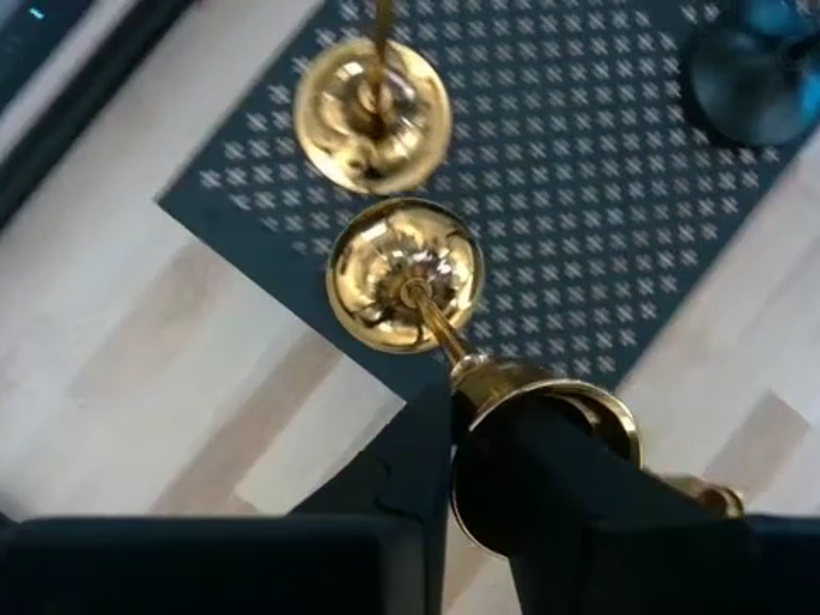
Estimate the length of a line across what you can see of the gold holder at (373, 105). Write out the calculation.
Physical span: about 6.9 cm
Edges: (329, 49), (418, 185)
Span in pixels = sqrt((418 - 329)^2 + (185 - 49)^2) = 163 px
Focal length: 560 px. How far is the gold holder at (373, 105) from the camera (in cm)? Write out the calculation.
Depth = focal length * physical span / span in pixels = 560 * 6.9 / 163 = 23.7 cm
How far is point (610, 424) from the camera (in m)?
0.095
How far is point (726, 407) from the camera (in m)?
0.416
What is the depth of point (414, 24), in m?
0.246
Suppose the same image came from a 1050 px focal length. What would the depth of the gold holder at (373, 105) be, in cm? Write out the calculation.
Depth = focal length * physical span / span in pixels = 1050 * 6.9 / 163 = 44.4 cm
